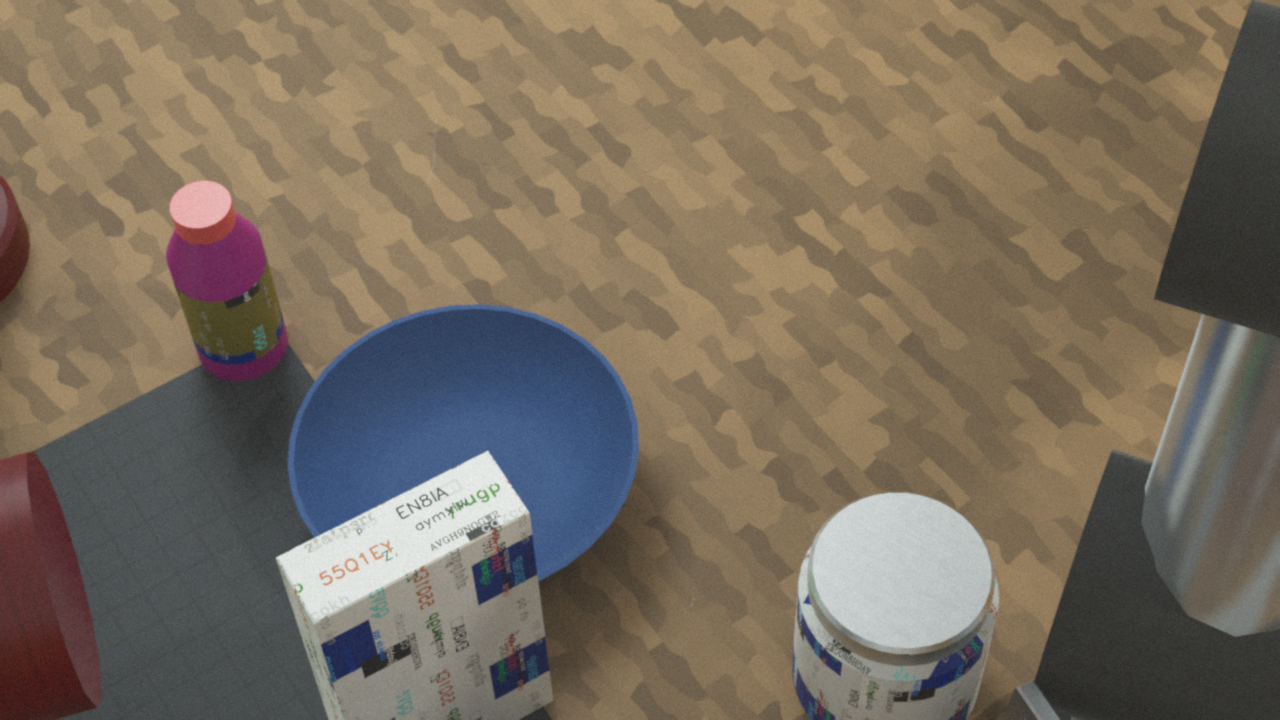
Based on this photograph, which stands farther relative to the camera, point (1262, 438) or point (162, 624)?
point (162, 624)

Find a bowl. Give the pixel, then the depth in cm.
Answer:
(464,409), 108.9 cm

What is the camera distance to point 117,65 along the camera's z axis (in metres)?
1.244

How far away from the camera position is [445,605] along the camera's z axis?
2.865ft

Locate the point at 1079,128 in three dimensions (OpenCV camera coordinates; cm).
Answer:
(25.2, -13.3, 119.9)

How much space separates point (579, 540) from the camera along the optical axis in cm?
102.0

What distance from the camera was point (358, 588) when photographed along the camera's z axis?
83.6 cm

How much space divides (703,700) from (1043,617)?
0.171 metres

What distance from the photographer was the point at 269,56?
124.6 centimetres

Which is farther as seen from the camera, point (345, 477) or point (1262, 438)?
point (345, 477)

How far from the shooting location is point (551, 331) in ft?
3.531

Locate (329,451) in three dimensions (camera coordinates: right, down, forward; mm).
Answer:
(-157, 46, 1056)

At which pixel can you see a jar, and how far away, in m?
[894, 612], 0.904 m

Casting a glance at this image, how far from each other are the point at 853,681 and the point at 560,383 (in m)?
0.246

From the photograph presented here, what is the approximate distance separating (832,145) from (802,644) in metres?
0.356

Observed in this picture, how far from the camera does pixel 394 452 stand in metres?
1.075

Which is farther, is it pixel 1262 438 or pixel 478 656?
pixel 478 656

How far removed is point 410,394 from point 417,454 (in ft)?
0.109

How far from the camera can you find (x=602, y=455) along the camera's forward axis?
105.4cm
